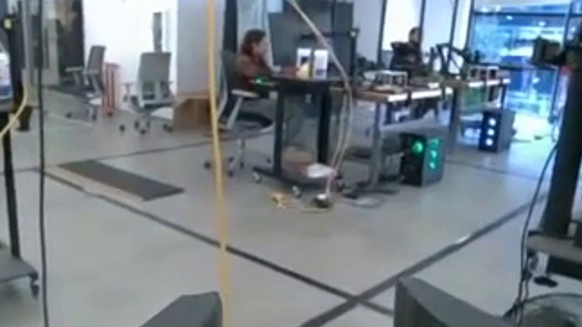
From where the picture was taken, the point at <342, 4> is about 5.011 m away.
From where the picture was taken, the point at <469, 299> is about 3.150 m away.
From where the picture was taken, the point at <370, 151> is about 4.983 m away.
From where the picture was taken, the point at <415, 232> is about 4.095 m away.
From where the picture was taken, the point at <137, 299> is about 2.868 m away.
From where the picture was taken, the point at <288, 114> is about 5.022 m away.
